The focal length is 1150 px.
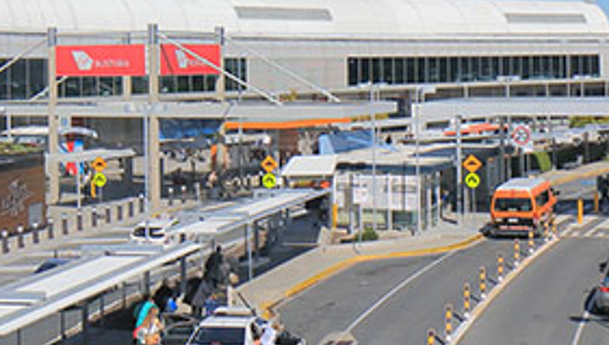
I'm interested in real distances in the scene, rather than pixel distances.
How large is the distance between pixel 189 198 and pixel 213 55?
32.9 ft

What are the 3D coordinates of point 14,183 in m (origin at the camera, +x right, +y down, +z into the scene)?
(-11.21, 0.42, 43.77)

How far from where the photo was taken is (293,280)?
35.5m

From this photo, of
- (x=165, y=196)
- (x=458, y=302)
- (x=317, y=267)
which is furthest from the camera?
(x=165, y=196)

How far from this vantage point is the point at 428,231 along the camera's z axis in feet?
151

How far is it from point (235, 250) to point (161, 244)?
14664mm

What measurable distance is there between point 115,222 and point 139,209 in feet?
15.1

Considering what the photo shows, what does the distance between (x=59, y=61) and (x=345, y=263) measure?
24650mm

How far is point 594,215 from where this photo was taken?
171 ft

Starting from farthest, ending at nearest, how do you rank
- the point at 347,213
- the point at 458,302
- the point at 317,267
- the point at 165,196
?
the point at 165,196, the point at 347,213, the point at 317,267, the point at 458,302

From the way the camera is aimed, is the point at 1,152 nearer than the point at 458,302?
No

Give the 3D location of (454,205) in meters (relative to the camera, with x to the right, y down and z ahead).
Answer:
(6.92, 1.52, 54.32)

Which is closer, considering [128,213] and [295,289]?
[295,289]

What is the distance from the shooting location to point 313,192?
126 feet

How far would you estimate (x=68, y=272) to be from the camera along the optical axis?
23.2m

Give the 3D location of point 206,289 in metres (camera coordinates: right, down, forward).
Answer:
(-2.45, 2.94, 28.83)

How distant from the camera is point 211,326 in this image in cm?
2283

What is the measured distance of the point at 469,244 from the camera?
144 ft

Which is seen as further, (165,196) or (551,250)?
(165,196)

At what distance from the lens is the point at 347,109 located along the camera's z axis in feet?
165

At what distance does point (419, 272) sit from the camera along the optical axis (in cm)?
3740

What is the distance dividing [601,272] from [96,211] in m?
22.9

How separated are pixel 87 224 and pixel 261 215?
17.2m
